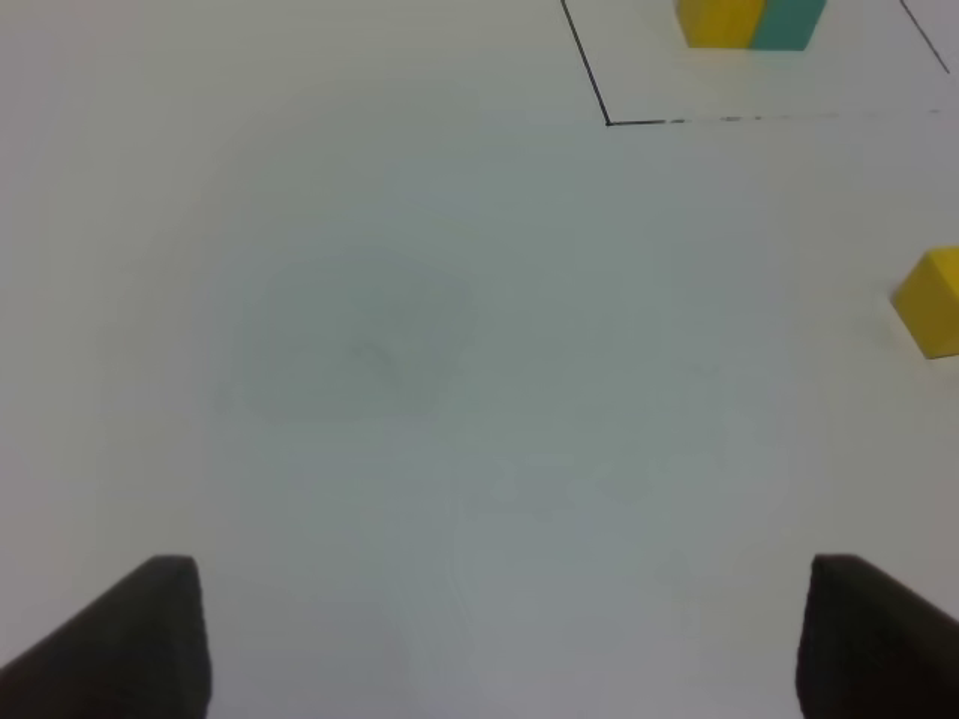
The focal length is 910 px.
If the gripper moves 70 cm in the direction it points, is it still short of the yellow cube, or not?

no

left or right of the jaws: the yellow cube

Compared with the jaws, the yellow cube is off to the right.

